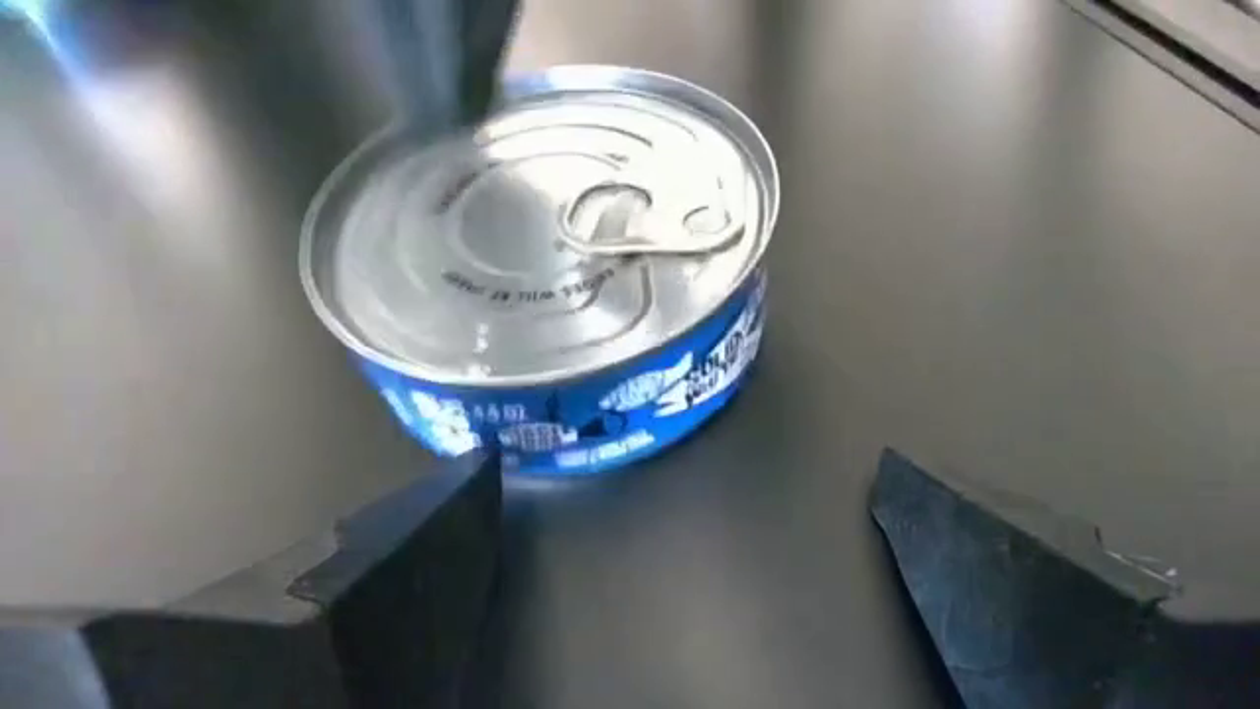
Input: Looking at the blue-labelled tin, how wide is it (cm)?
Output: approx. 7.4 cm
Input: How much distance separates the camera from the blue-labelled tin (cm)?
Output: approx. 10.0 cm
